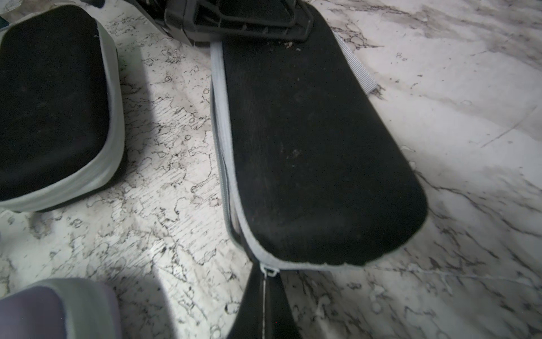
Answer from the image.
### whats closer to the camera pixel (269,76) or pixel (480,47)
Pixel (269,76)

### whats closer to the camera pixel (166,100) or pixel (384,140)
Pixel (384,140)

### whats closer to the camera pixel (227,138) or pixel (129,66)
Pixel (227,138)

### What's the depth of pixel (283,143) in this frame in cm? Don't use digits.
Nine centimetres

### Find the distance between pixel (227,138) and pixel (166,100). (Unit: cm) Don't use digits.
Twelve centimetres

### What is the distance between pixel (283,143) and pixel (384,140), measured point to point in cm? Don't use digits.
Five centimetres

### What is the direct line distance between pixel (480,47) and pixel (129,66) in cm? Don't use digits.
Thirty-three centimetres

